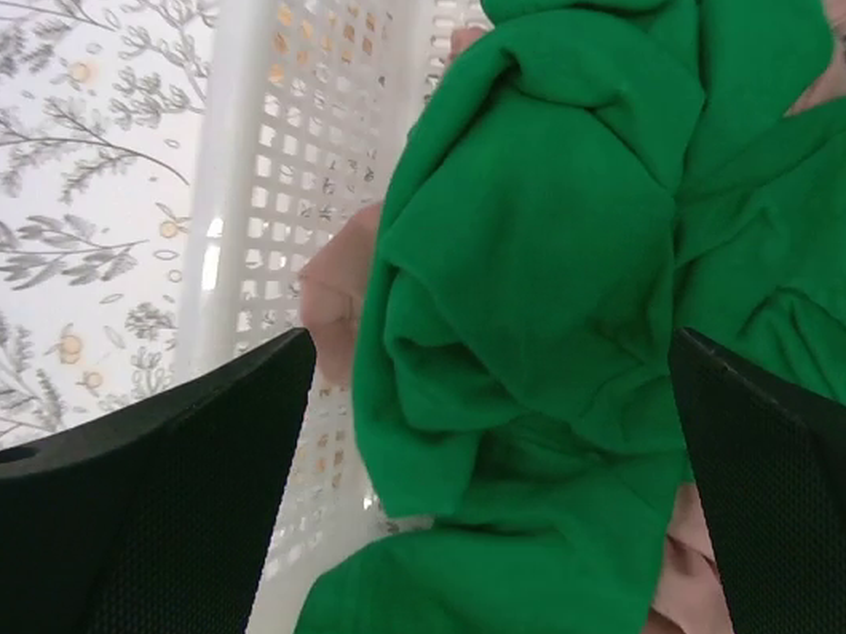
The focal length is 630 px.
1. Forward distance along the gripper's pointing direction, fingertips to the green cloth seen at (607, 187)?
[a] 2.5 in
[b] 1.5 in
[a]
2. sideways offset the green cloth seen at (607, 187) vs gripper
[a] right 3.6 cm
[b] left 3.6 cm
[a]
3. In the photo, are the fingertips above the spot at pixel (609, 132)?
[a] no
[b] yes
[a]
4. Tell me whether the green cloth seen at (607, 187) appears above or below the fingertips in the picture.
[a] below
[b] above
[b]
